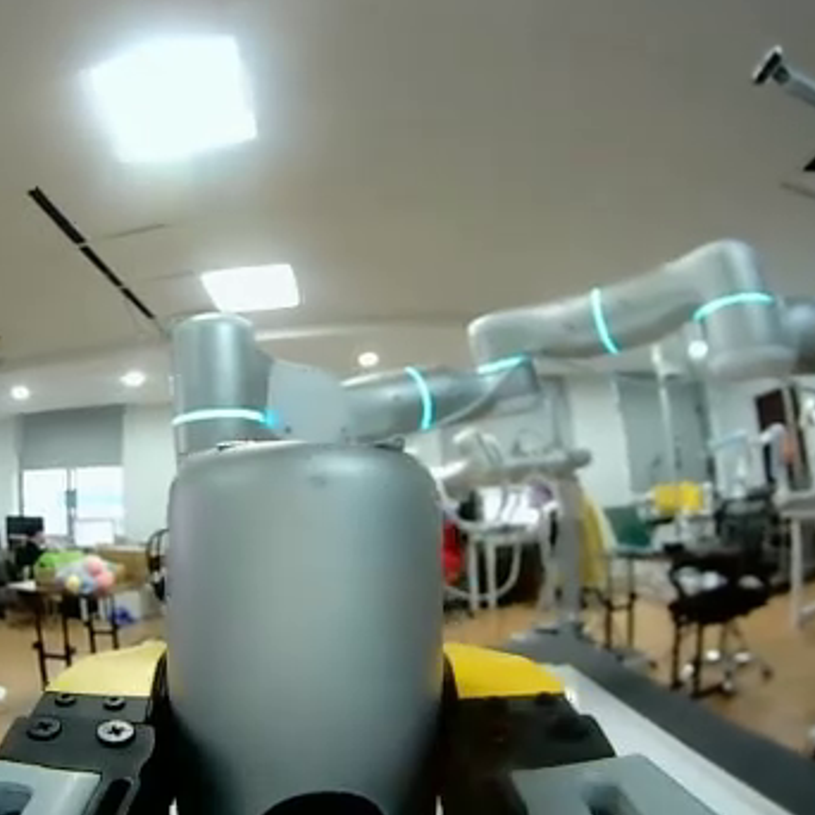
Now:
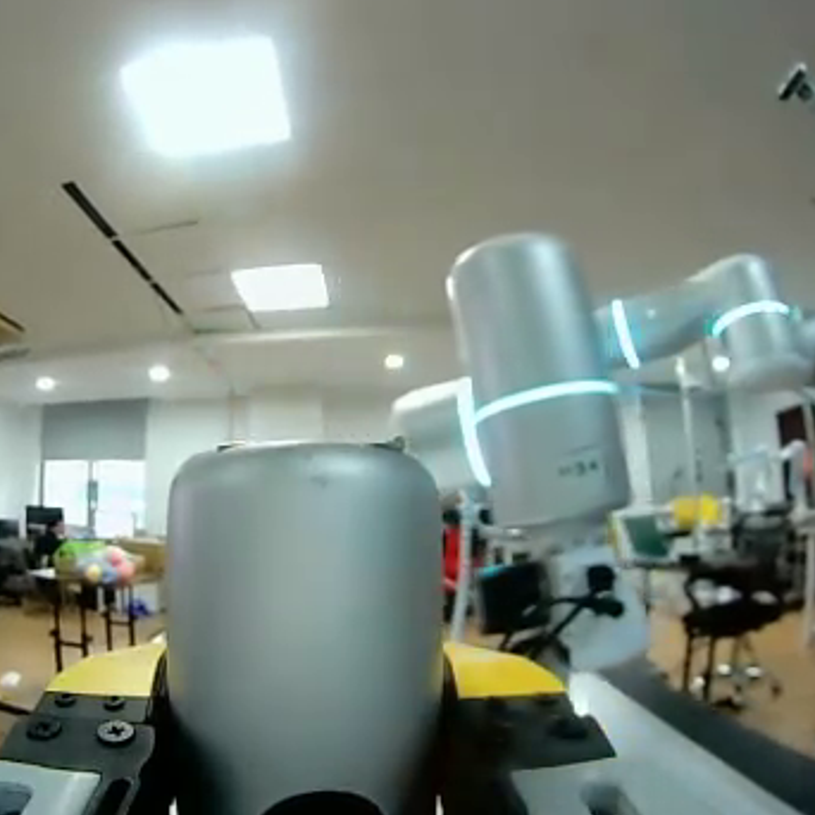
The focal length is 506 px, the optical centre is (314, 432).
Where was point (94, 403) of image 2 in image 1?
[69, 411]
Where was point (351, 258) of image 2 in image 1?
[320, 258]
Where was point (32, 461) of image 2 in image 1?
[9, 471]
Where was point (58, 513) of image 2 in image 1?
[38, 523]
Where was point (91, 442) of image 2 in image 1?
[68, 450]
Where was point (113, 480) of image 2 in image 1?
[91, 487]
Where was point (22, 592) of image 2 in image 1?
[5, 604]
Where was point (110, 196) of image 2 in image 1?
[77, 202]
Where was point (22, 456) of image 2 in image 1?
[0, 466]
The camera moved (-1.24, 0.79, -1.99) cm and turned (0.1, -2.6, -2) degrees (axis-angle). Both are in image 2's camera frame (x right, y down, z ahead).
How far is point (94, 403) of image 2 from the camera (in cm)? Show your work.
Match in image 1: (69, 411)
Lens distortion: too large to triangulate
Estimated depth ~ 544.5 cm
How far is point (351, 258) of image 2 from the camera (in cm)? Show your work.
Match in image 1: (320, 258)
Lens distortion: too large to triangulate
Estimated depth ~ 311.7 cm
